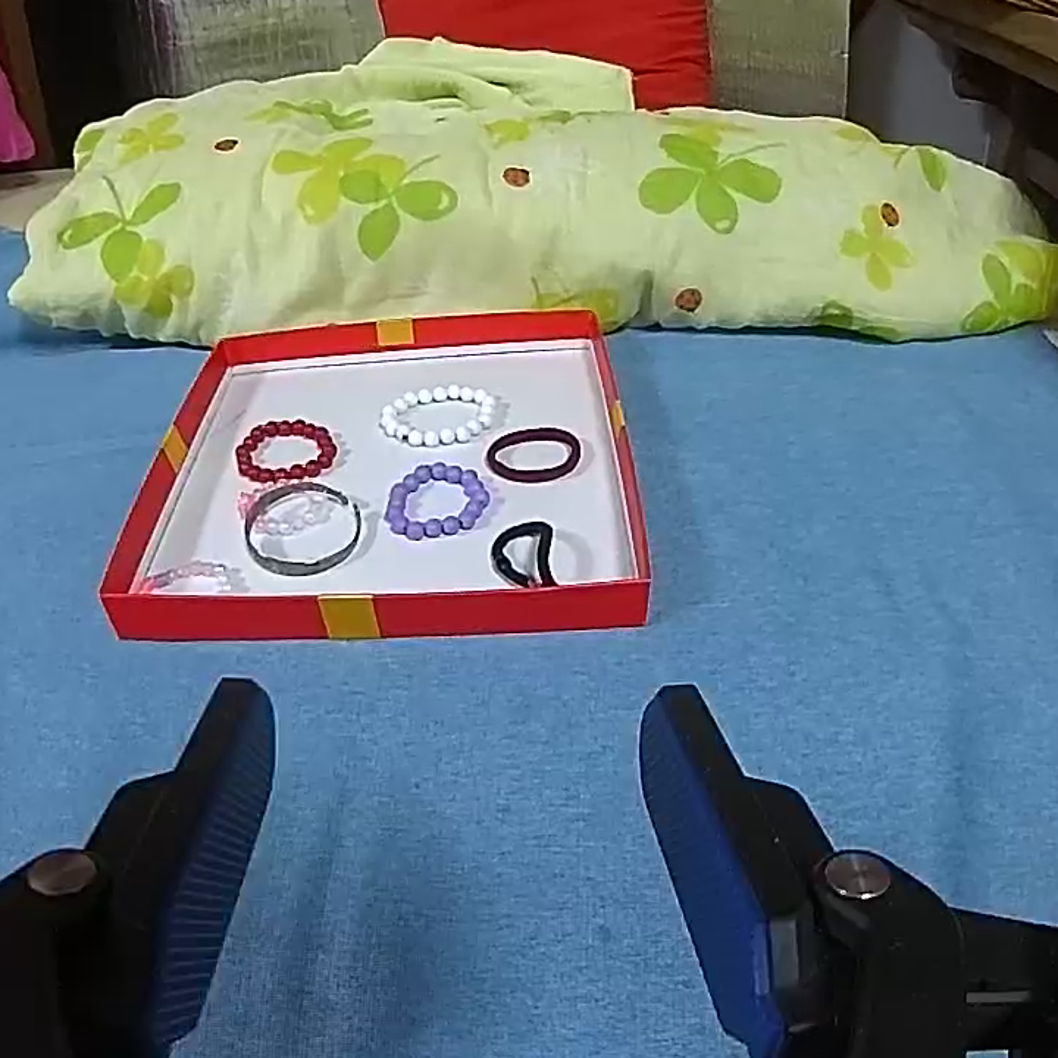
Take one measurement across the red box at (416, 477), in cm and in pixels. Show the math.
Physical size ≈ 28.1 cm
Edge pixels: (140, 494), (633, 465)
Apparent size = sqrt((633 - 140)^2 + (494 - 465)^2) = 494 px
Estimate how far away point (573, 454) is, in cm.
51.2
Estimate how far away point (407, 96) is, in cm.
91.4
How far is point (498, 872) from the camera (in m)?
0.318
